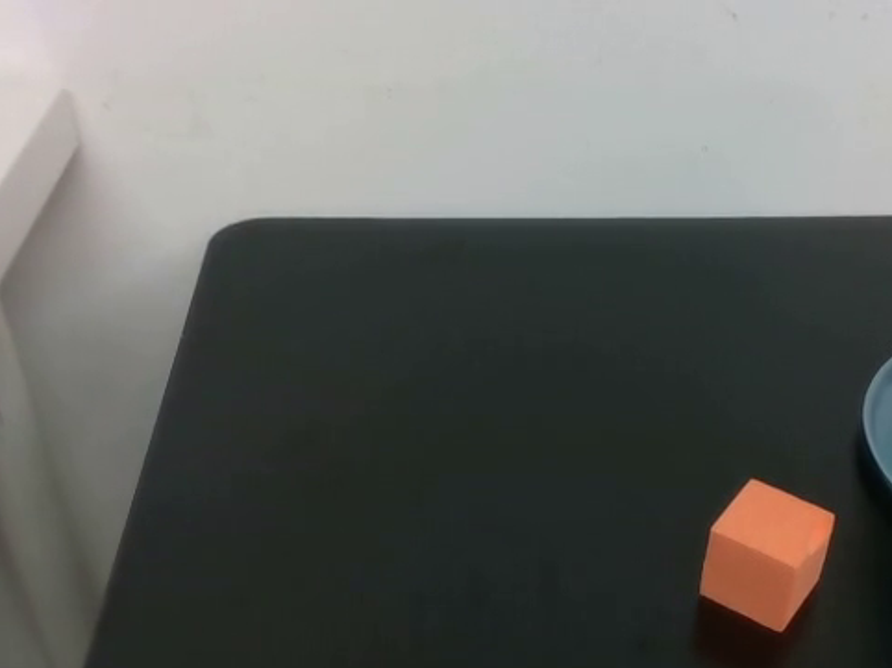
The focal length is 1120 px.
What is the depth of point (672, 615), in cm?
44.2
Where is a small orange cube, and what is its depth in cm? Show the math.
Pixel: (770, 552)
Edges: (739, 615), (791, 495)
Size in the image = sqrt((791 - 739)^2 + (615 - 495)^2) = 131 px
Physical size ≈ 5.2 cm
Distance from the camera = focal length * physical size / size in the image = 1120 * 5.2 / 131 = 44.5 cm
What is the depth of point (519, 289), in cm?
63.1
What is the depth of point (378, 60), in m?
0.632
